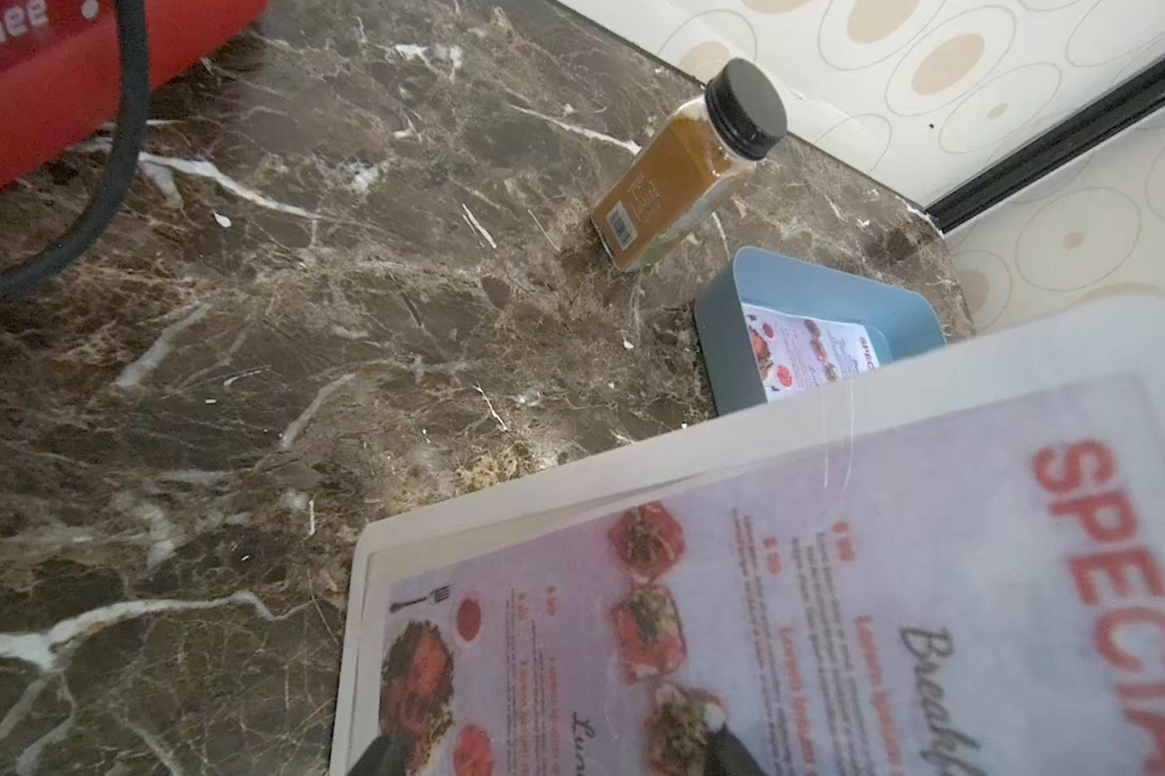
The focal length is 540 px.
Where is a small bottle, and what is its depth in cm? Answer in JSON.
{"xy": [706, 150], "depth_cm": 26.4}
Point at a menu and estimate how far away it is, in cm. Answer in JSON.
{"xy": [932, 605], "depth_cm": 7.8}
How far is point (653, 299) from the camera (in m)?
0.344
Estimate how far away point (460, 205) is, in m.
0.284
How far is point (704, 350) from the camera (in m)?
0.350
